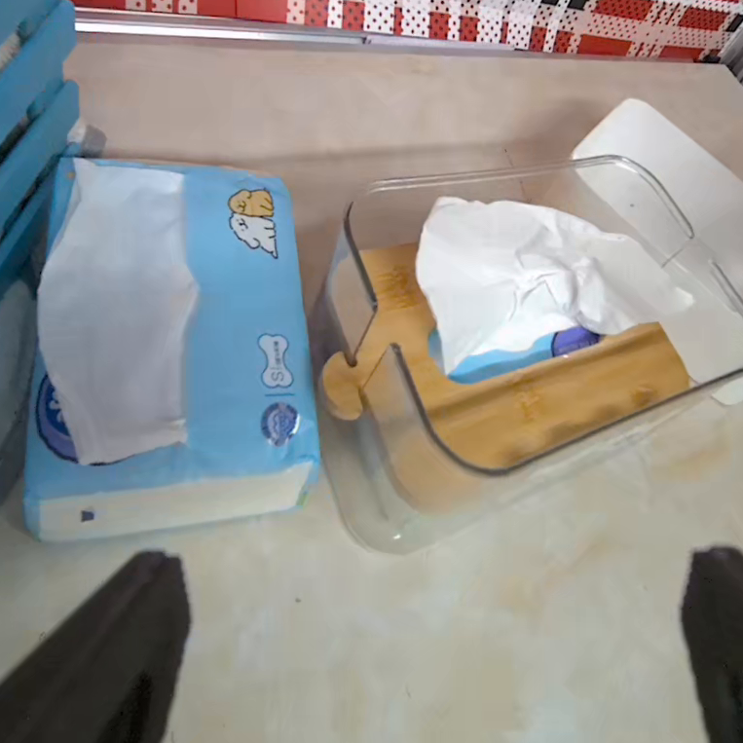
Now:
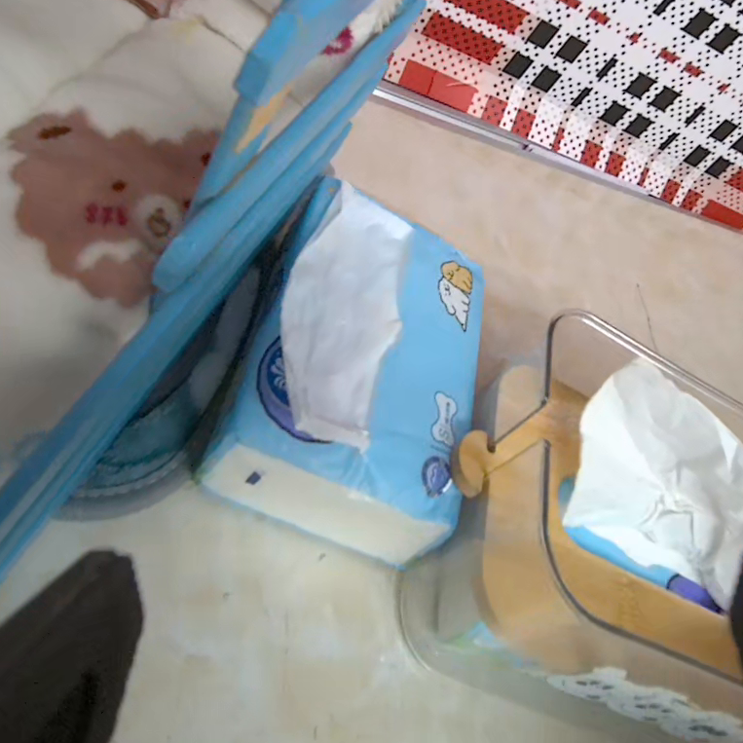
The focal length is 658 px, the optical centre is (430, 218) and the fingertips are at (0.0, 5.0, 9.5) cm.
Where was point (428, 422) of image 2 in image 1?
[257, 372]
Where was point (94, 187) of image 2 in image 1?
out of view
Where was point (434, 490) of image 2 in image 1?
[282, 437]
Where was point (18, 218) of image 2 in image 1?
out of view
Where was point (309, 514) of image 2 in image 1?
[173, 515]
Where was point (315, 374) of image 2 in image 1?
[101, 389]
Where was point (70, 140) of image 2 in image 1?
out of view
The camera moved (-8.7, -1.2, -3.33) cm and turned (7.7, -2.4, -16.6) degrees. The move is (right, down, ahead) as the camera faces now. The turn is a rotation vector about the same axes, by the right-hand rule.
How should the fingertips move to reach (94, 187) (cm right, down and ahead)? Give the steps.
In image 1: out of view, so can't triangulate
Depth by eye ≈ 20.6 cm
Right of the camera = (x - centre x) × depth / focal length = (94 - 430) × 20.6 / 658 = -10.5 cm
Down from the camera = (y - centre y) × depth / focal length = (187 - 218) × 20.6 / 658 = -1.0 cm
Offset = (right, down, depth) - fingertips = (-10.5, -1.0, 20.6) - (0.0, 5.0, 9.5) = (-10.5, -6.0, 11.1) cm
Between the fingers? no
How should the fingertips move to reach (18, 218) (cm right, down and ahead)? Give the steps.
In image 1: out of view, so can't triangulate
Depth by eye ≈ 19.1 cm
Right of the camera = (x - centre x) × depth / focal length = (18 - 430) × 19.1 / 658 = -12.0 cm
Down from the camera = (y - centre y) × depth / focal length = (218 - 218) × 19.1 / 658 = 0.0 cm
Offset = (right, down, depth) - fingertips = (-12.0, 0.0, 19.1) - (0.0, 5.0, 9.5) = (-12.0, -5.0, 9.6) cm
Between the fingers? no
